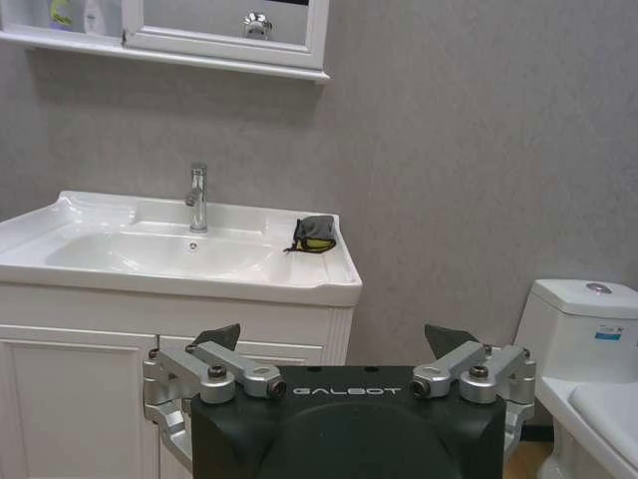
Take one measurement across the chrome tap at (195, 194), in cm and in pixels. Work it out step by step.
Real size ≈ 19.0 cm
Edge pixels: (195, 164), (196, 232)
Size in pixels = sqrt((196 - 195)^2 + (232 - 164)^2) = 68 px
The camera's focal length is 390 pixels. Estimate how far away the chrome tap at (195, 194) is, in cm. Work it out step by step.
Distance from the camera = focal length * real size / size in pixels = 390 * 19.0 / 68 = 109.0 cm
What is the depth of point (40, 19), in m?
0.98
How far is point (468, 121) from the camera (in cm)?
111.4
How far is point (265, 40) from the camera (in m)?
0.96
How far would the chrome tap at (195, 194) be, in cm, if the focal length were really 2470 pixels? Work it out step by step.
Distance from the camera = focal length * real size / size in pixels = 2470 * 19.0 / 68 = 690.1 cm
